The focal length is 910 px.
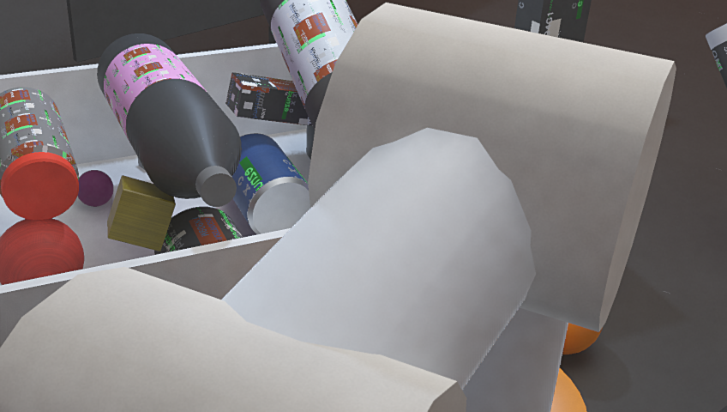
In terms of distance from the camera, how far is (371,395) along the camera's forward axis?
228mm

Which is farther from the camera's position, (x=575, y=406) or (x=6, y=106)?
(x=6, y=106)

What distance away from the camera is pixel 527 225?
303 millimetres

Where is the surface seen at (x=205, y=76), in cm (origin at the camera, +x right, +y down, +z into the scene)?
(-18.7, -15.3, 108.0)

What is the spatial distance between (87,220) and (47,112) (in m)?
0.148

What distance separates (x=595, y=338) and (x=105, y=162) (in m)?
0.599

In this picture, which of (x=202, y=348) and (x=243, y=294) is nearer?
(x=202, y=348)

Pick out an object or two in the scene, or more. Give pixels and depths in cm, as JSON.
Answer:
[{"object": "cube", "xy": [140, 214], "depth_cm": 79.2}, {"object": "ball", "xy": [95, 188], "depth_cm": 96.6}, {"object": "bottle", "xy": [170, 120], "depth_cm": 77.8}, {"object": "can", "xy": [268, 185], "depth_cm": 91.3}]

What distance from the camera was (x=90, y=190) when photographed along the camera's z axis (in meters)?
0.966

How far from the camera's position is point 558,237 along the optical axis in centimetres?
30.0

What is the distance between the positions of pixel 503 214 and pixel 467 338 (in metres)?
0.043

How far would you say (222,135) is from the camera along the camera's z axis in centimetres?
78.4

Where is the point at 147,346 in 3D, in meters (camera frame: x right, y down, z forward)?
(-0.057, 0.037, 0.239)

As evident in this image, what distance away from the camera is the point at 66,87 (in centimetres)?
101.6

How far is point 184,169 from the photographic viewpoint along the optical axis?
0.760m

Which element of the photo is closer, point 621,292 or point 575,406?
point 575,406

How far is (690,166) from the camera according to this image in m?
1.148

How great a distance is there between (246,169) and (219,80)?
18.9cm
